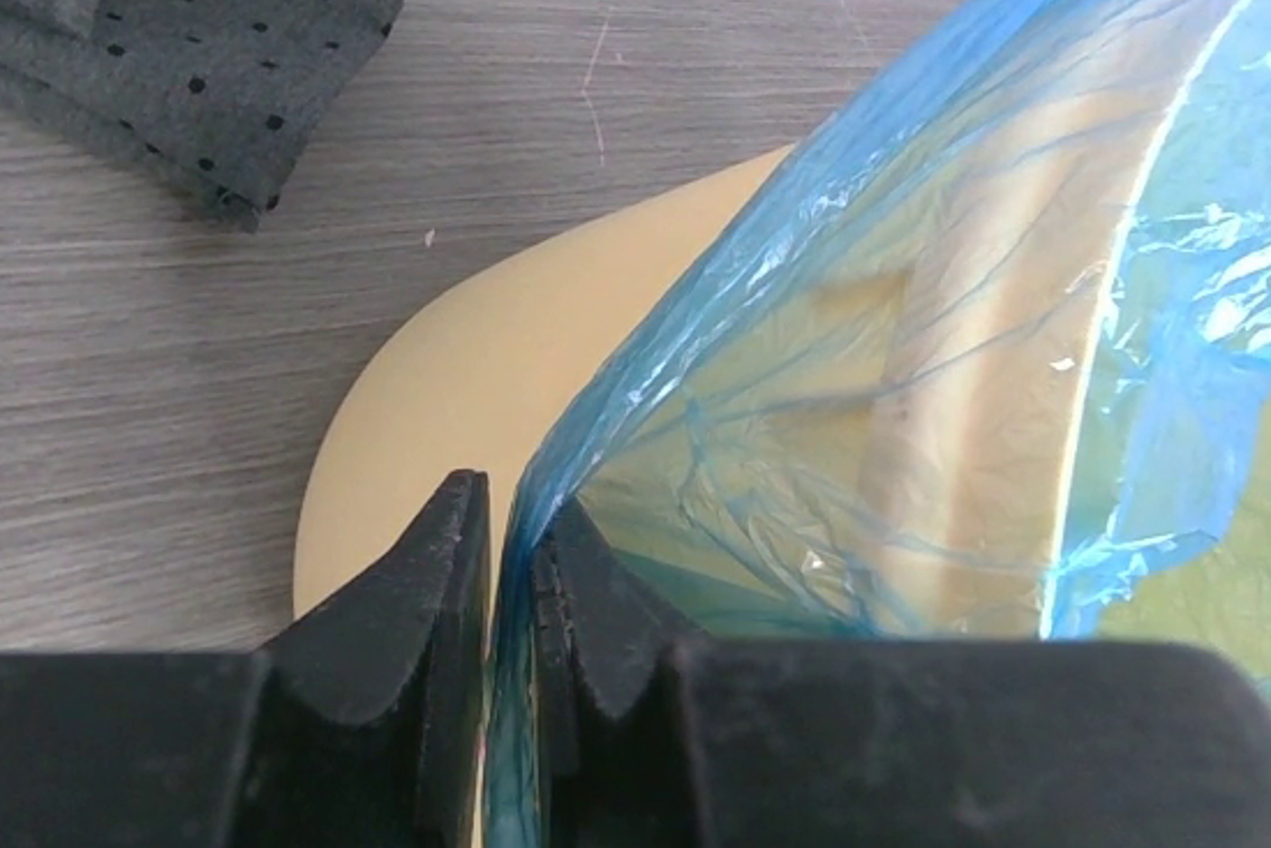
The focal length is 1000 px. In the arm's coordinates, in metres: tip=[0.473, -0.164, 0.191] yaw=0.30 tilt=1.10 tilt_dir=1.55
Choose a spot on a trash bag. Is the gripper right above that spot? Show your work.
Trash bag: at (1054, 384)
Spot straight below the gripper: (209, 504)
Offset right in the image ≈ 0.023 m
Offset up in the image ≈ 0.010 m
Image right, in the arm's axes = (cos(yaw), sin(yaw)) = (cos(0.30), sin(0.30)) = (0.955, 0.296)
Image up, in the arm's axes = (-sin(yaw), cos(yaw)) = (-0.296, 0.955)
Move = offset right × image right + offset up × image up = 0.023 × (0.955, 0.296) + 0.010 × (-0.296, 0.955) = (0.019, 0.016) m
Goal = tip + move = (0.473, -0.164) + (0.019, 0.016) = (0.492, -0.148) m
Length of the move = √(0.019² + 0.016²) = 0.025 m
Lined up (within 0.02 m)? 0.025 ≥ 0.02, so no
